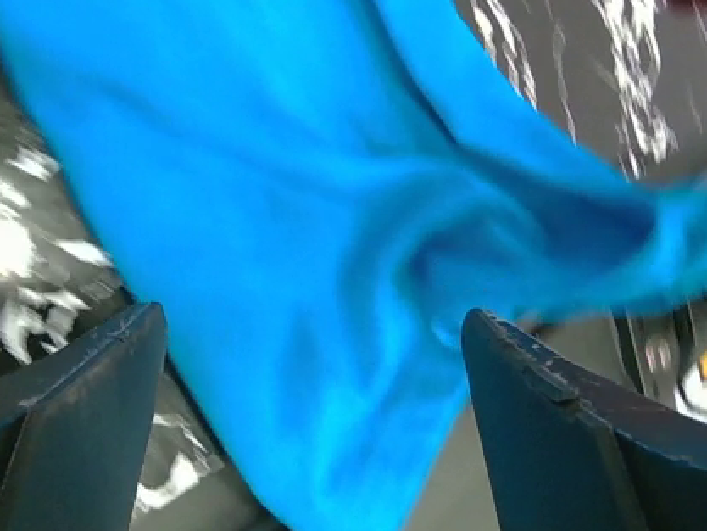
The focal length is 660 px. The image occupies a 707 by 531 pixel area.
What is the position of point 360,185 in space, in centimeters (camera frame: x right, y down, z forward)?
(0.2, -2.7, 22.6)

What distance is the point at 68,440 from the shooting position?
9.2 cm

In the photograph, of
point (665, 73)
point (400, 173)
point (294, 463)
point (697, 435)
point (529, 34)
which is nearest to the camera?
point (697, 435)

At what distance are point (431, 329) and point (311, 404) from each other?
54 millimetres

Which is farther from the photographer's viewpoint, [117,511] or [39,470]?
[117,511]

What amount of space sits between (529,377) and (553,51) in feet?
0.827

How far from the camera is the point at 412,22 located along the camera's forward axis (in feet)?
0.760

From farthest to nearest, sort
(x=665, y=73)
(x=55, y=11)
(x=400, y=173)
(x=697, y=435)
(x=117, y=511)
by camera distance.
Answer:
(x=665, y=73) → (x=400, y=173) → (x=55, y=11) → (x=117, y=511) → (x=697, y=435)

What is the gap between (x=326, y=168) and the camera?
21.9 cm

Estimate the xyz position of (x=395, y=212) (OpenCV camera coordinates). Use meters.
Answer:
(0.015, -0.018, 0.230)

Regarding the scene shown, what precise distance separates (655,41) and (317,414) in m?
0.307

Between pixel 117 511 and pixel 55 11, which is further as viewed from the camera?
pixel 55 11

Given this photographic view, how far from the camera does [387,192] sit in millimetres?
230

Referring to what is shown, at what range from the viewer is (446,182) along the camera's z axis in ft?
0.760

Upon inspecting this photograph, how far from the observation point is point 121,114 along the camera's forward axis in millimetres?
178

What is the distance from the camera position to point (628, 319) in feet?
1.145

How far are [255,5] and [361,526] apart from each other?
0.562ft

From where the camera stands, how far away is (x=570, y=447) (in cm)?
9.2

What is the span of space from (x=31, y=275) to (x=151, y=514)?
80mm

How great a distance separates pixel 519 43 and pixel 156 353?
0.770 ft

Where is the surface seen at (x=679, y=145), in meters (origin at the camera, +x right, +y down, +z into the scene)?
(0.195, -0.072, 0.401)

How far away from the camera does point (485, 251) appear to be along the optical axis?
229 mm

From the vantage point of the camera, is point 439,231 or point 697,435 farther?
point 439,231
